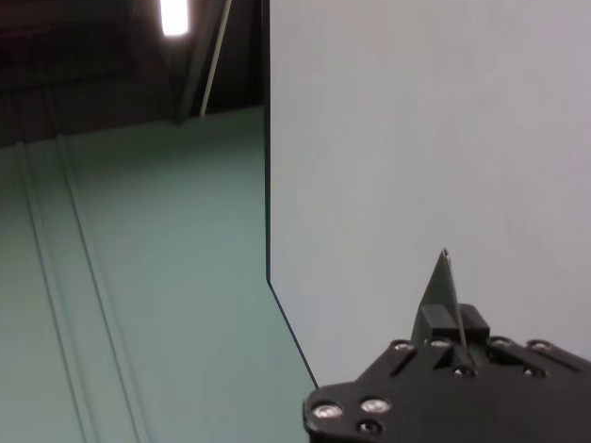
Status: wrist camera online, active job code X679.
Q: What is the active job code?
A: The active job code is X679.
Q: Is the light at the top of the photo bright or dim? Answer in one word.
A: Bright
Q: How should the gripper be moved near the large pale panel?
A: Move it slowly and keep the pointed tip clear of the panel so it doesn't scratch the surface.
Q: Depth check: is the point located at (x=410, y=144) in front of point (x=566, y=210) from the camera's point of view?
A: No
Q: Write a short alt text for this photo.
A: A black gripper with a pointed tip in front of a large pale panel, with a green wall and dark ceiling behind.
